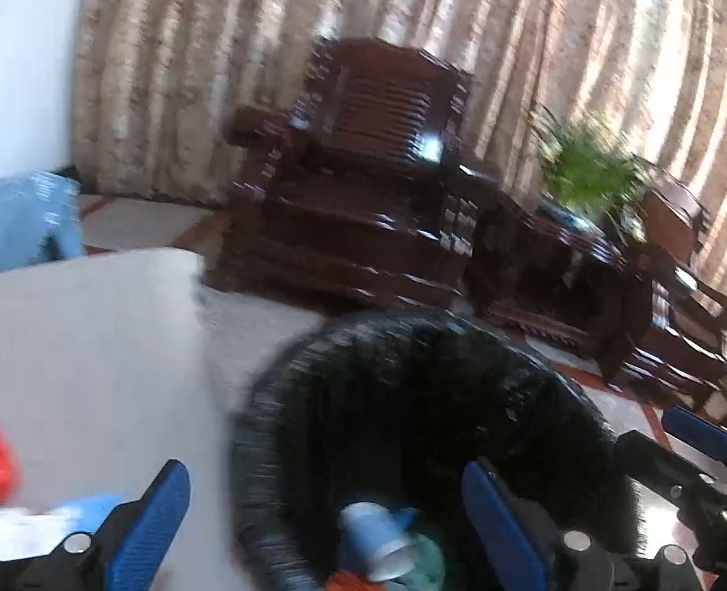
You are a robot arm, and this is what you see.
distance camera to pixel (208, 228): 1.670 m
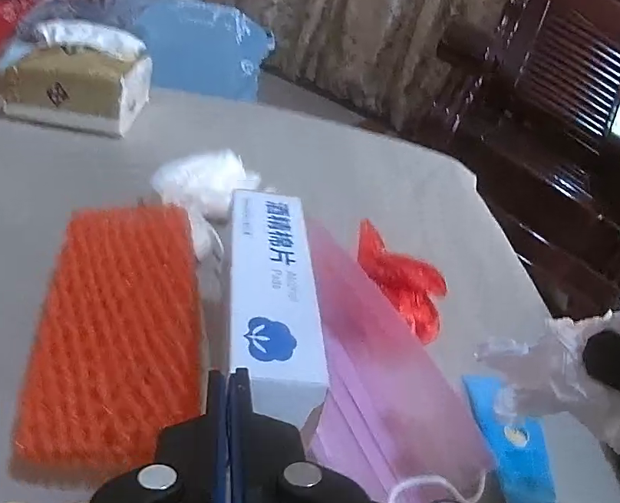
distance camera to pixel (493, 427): 0.240 m
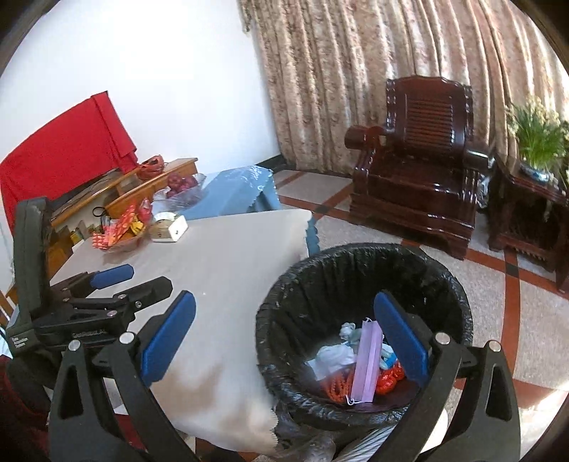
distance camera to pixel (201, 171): 2.070 m
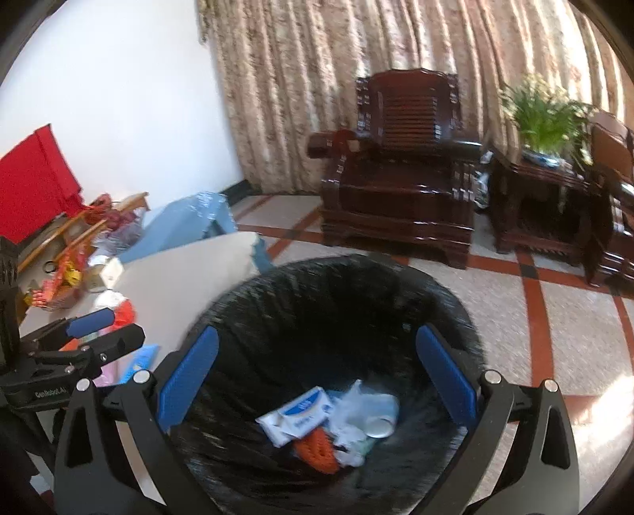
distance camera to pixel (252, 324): 0.333 m
